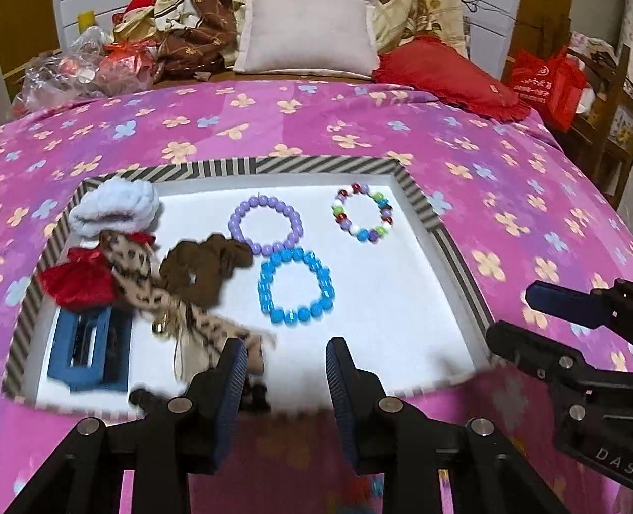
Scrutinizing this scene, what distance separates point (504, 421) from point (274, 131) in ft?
1.301

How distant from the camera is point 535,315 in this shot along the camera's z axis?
238 mm

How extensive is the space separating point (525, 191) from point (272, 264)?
1.316ft

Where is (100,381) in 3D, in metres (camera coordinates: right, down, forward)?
(-0.130, 0.076, 0.144)

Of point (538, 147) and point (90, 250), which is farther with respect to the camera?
point (538, 147)

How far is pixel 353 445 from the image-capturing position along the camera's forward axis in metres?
0.071

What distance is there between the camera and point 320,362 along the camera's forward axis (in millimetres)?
194

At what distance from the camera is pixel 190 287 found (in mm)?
185

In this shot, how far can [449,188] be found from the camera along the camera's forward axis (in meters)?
0.353

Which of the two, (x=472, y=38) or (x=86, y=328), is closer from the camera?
(x=86, y=328)

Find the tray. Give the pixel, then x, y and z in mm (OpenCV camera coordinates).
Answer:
[459, 261], at (112, 3, 224)

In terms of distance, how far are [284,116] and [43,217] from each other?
1.129 ft

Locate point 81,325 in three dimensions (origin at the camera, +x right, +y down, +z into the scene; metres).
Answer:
(-0.162, 0.047, 0.167)

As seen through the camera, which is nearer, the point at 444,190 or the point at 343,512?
the point at 343,512

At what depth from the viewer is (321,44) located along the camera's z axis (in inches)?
27.69

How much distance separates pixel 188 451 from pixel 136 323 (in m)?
0.164

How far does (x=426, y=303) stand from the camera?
0.234 metres

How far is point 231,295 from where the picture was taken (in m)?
0.220
